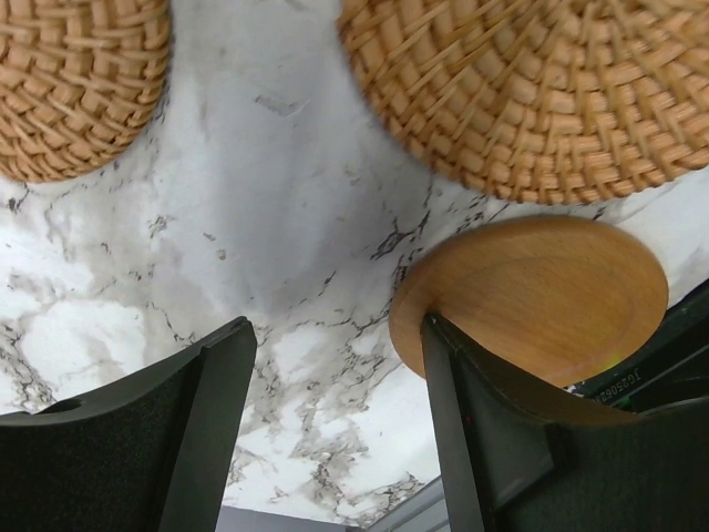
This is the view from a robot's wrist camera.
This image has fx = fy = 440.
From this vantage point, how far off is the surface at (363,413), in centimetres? The surface at (363,413) sits about 21.0 centimetres away.
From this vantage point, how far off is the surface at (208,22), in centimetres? The surface at (208,22) sits about 9.1 centimetres away.
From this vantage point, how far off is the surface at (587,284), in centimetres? The surface at (587,284) sits about 13.4 centimetres away.
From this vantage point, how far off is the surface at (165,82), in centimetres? The surface at (165,82) sits about 10.1 centimetres away.
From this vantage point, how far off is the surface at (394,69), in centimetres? The surface at (394,69) sits about 9.1 centimetres away.
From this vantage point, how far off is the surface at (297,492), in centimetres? The surface at (297,492) sits about 29.0 centimetres away.
